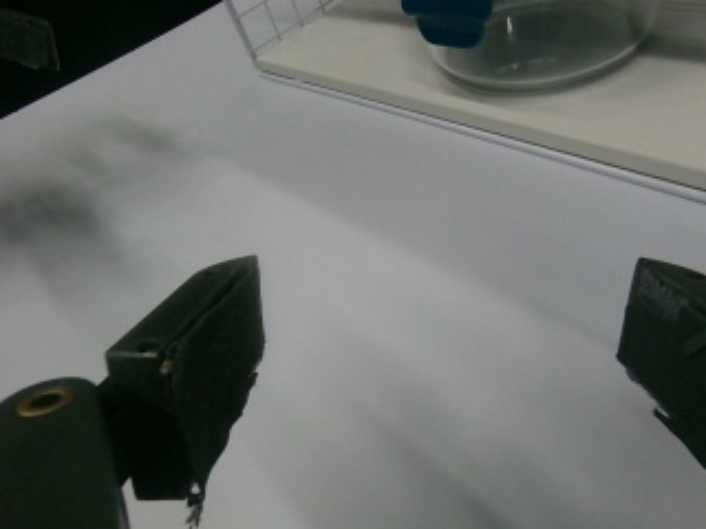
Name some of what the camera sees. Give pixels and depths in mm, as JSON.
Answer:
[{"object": "container", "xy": [546, 42], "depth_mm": 268}]

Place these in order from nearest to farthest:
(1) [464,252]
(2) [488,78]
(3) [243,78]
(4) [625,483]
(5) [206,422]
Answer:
(5) [206,422] → (4) [625,483] → (1) [464,252] → (2) [488,78] → (3) [243,78]

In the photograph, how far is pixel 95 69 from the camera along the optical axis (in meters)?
0.553

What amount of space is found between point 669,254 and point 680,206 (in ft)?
0.093

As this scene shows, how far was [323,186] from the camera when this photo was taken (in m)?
0.269

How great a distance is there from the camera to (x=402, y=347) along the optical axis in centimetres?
18.5

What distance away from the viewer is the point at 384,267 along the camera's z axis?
0.215m

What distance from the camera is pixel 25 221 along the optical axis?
334 mm

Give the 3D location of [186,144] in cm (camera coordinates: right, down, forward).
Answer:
(-11.6, -8.4, 34.6)

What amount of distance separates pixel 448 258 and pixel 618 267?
0.223 feet

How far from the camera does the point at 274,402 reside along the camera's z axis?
18.5 cm

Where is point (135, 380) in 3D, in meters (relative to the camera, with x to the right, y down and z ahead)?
(-0.028, 0.015, 0.066)

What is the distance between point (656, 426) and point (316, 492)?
10.9 centimetres

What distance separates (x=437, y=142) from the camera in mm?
266

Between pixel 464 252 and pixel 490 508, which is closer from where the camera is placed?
pixel 490 508

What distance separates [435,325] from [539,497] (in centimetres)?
7.1

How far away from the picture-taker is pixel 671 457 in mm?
132

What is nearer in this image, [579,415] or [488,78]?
[579,415]
